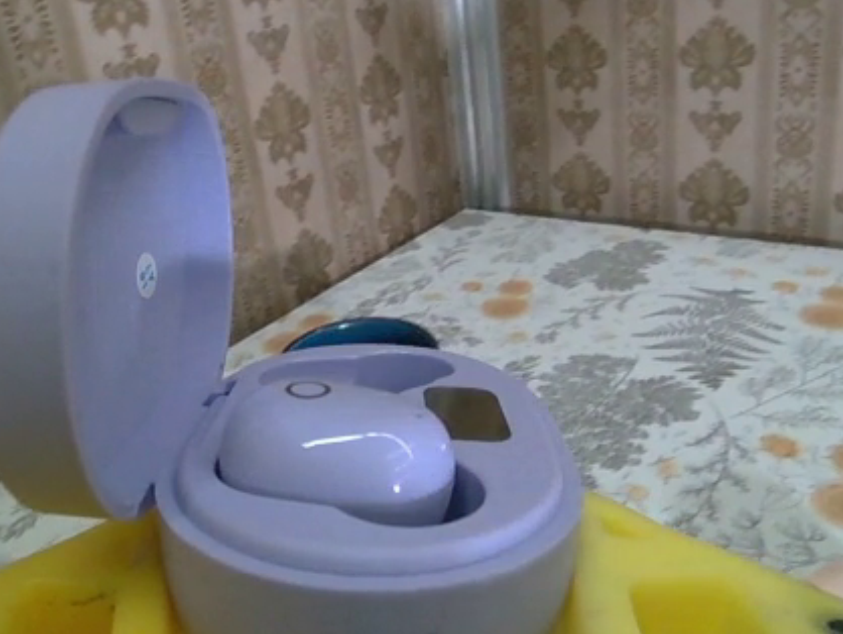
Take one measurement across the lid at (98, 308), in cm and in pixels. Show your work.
Physical size ≈ 3.6 cm
Endpoints: (98, 83), (98, 515)
Size in pixels = 515 − 83 = 432 px
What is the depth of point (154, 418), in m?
0.083
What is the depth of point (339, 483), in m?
0.063
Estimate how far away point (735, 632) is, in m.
0.064
